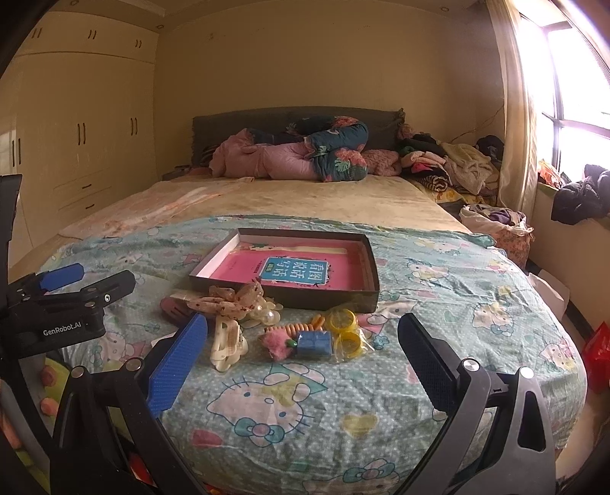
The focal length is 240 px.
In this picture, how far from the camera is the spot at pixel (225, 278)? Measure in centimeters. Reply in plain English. The spot at pixel (225, 278) has a depth from the camera of 41.6 centimetres.
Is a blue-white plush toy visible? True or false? False.
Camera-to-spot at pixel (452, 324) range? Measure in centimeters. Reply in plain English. The distance from the camera to the spot at pixel (452, 324) is 28.8 centimetres.
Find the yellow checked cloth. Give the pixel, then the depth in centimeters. I can't answer that: there isn't a yellow checked cloth in the photo.
